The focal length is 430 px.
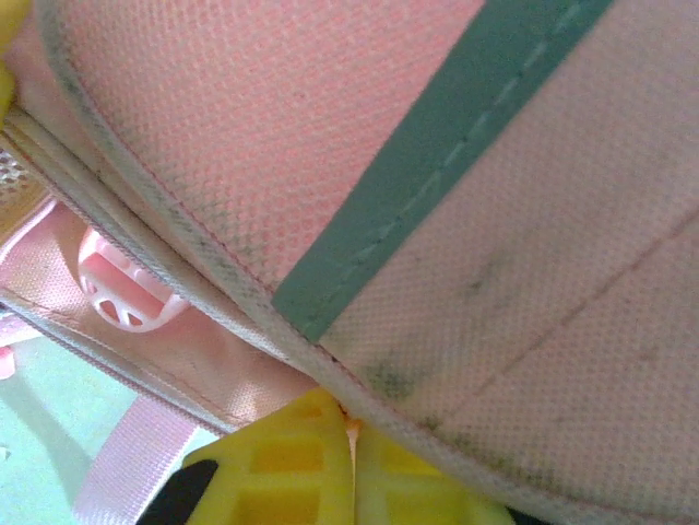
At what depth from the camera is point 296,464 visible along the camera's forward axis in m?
0.071

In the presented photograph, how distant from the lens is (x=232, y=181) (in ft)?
0.218

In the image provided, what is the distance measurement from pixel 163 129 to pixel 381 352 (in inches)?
1.90

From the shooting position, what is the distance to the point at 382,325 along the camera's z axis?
6.2cm

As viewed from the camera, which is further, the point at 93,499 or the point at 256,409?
the point at 93,499

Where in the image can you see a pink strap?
[126,459]

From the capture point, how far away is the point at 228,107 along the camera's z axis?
0.065m

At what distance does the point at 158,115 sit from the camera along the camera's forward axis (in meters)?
0.067

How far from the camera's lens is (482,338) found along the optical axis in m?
0.061

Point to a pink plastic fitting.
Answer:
(115, 290)

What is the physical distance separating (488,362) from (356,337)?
1.9 centimetres

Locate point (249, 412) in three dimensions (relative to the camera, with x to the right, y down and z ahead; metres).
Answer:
(-0.023, 0.037, 0.103)

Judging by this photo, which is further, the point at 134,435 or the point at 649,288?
the point at 134,435

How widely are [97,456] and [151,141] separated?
0.155 metres

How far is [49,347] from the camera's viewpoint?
0.161 metres

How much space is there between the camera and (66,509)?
17.7cm

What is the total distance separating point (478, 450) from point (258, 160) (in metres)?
0.052

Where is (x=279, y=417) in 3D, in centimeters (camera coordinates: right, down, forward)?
(-1.2, 2.9, 7.9)
